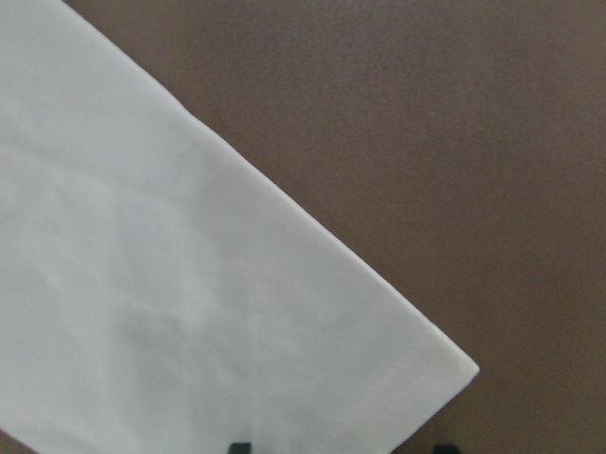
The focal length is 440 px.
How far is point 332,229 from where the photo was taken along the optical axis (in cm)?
14.9

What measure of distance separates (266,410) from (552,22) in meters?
0.16

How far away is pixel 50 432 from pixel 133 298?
5.5 centimetres

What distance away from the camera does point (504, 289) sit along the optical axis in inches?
5.75

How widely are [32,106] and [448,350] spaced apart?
0.17 m

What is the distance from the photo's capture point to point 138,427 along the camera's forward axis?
0.15m

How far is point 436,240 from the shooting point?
147 millimetres

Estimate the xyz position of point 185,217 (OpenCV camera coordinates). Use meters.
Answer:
(-0.041, -0.003, 0.151)

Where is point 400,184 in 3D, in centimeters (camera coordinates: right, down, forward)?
(3.2, -1.4, 14.8)

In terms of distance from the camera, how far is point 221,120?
0.15m

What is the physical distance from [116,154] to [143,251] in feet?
0.11

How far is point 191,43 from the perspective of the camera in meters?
0.15

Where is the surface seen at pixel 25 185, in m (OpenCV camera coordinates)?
(-0.098, -0.014, 0.153)

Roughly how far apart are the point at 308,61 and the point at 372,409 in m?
0.12

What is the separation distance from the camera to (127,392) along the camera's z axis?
0.493 ft

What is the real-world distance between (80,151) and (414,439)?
150 millimetres

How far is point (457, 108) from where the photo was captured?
0.15 m

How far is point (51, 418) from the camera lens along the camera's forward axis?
0.497ft
